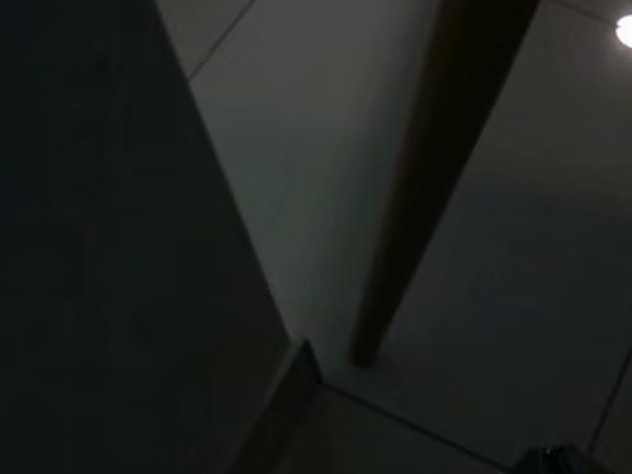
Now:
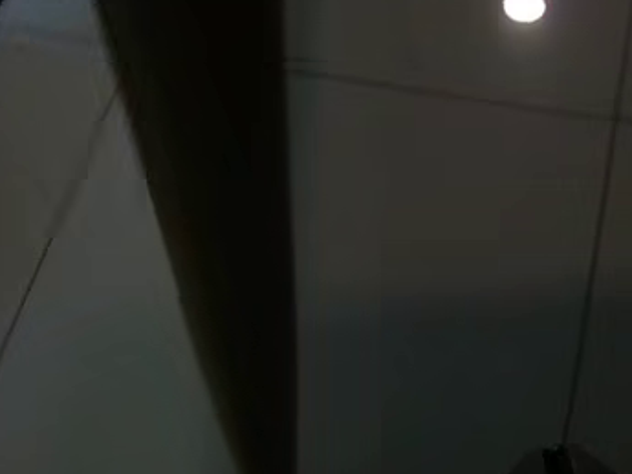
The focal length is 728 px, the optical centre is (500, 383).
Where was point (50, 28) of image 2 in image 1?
out of view
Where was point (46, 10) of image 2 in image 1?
out of view
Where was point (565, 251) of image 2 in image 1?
out of view
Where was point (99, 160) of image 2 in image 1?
out of view
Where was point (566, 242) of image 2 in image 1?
out of view
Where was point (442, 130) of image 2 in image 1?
[587, 44]
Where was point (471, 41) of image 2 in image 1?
out of view
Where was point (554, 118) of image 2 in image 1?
out of view
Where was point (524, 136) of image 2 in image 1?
out of view
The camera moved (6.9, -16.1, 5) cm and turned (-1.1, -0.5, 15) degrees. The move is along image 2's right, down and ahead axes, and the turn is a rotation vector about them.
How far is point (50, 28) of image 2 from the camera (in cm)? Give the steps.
Same point in image 1: out of view, so can't triangulate
Depth: about 89.9 cm
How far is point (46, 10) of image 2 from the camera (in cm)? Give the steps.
Same point in image 1: out of view, so can't triangulate
Depth: about 90.7 cm
